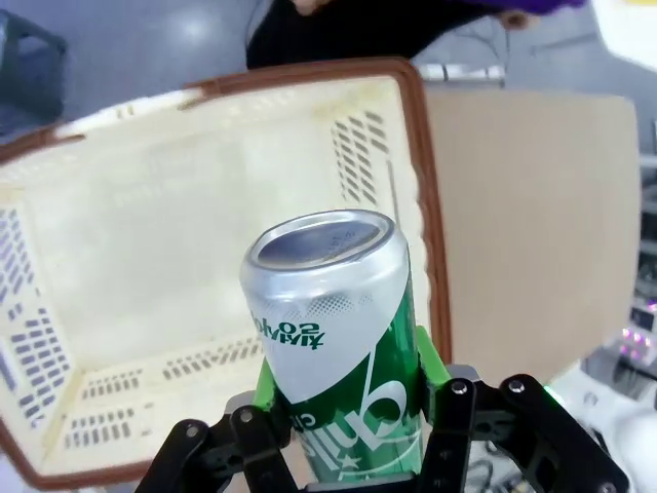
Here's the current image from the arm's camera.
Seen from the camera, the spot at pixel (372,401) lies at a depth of 10.8 cm.
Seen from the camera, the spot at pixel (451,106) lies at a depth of 47.1 cm.
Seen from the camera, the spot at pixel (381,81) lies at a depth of 24.2 cm.
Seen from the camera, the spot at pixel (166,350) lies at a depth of 40.8 cm.
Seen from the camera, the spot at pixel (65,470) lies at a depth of 21.1 cm.
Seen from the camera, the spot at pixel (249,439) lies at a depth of 9.2 cm.
